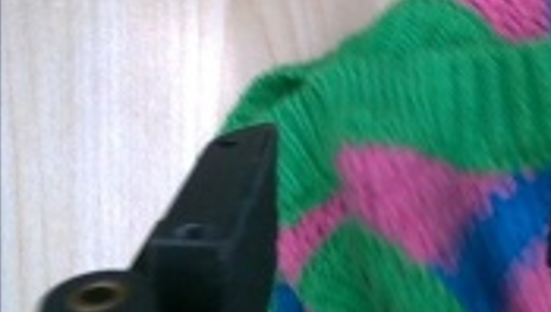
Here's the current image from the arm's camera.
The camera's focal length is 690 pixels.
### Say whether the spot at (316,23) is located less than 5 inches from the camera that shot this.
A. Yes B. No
B.

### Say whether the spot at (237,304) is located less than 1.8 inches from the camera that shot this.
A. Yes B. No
B.

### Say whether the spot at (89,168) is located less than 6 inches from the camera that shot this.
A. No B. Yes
A.

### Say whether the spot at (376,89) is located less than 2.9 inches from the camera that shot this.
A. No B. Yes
A.

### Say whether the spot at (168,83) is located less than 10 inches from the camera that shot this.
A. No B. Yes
B.

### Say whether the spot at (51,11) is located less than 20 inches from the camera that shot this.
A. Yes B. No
A.

